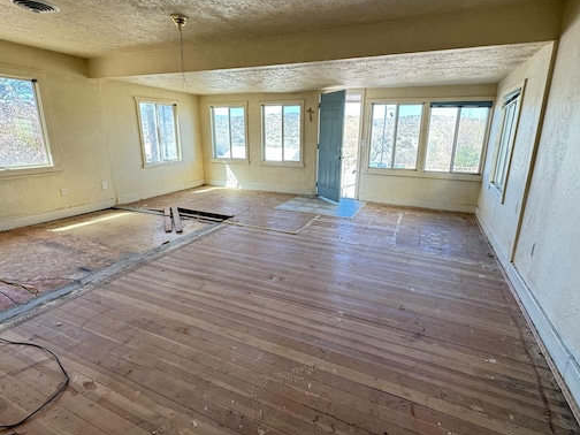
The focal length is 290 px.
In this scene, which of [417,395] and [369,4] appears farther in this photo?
[369,4]

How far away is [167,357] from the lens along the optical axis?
6.30 feet

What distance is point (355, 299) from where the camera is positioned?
257 cm

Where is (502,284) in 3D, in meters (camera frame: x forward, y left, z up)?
(2.83, -2.10, -0.66)

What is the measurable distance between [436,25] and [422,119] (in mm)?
2812

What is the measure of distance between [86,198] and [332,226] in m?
4.29

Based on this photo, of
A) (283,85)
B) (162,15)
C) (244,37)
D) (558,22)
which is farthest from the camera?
(283,85)

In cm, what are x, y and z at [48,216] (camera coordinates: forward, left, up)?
(461, 379, 2)

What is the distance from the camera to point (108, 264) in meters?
3.18

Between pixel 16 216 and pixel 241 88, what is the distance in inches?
164

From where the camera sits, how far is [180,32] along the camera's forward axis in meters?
3.37

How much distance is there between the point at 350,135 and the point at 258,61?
505 cm

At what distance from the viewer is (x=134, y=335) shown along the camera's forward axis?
211 centimetres

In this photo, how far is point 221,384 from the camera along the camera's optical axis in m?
1.72

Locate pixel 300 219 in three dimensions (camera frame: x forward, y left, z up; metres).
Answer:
(4.86, -0.19, -0.02)

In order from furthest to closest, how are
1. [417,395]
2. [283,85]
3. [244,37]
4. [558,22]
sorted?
[283,85]
[244,37]
[558,22]
[417,395]

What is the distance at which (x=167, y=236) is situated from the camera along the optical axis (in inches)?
158

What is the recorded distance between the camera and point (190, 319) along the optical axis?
2.30 meters

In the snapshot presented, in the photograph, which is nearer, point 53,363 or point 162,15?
point 53,363

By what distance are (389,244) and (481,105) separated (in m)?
3.23

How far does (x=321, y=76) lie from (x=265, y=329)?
3.82 metres

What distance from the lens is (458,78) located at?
14.3 ft

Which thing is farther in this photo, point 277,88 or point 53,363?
point 277,88
